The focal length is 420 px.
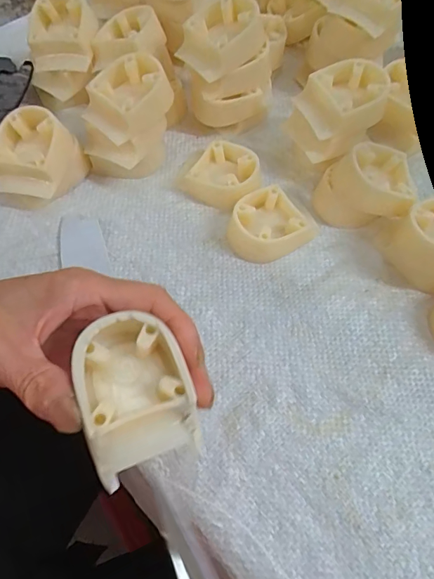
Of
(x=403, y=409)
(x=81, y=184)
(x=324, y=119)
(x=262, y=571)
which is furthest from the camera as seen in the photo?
(x=81, y=184)

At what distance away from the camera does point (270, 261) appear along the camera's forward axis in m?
0.295

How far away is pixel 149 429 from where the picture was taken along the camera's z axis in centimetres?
17.4

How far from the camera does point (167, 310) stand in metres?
0.192

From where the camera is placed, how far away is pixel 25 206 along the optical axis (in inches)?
12.28

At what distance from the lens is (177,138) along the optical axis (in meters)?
0.346

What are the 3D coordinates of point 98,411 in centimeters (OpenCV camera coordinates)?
(-4.8, 4.9, 16.7)

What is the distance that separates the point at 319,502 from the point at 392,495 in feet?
0.133

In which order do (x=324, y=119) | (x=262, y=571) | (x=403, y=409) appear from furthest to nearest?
(x=324, y=119) → (x=403, y=409) → (x=262, y=571)

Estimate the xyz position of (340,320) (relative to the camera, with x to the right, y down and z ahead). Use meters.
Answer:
(0.082, 0.020, 0.275)

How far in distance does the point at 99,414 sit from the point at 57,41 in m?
0.298

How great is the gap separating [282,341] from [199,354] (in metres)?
0.099

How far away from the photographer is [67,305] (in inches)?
7.46

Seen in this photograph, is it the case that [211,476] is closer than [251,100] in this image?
Yes

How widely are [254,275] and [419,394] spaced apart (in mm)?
128

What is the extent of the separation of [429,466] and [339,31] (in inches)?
12.59

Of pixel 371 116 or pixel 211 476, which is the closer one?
pixel 211 476

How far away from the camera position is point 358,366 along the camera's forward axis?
0.262m

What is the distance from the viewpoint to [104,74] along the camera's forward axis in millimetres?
298

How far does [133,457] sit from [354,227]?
0.225 meters

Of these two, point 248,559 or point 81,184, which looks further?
point 81,184

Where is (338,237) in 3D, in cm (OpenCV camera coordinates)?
(8.9, -3.8, 30.6)

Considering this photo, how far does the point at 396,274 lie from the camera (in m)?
0.292
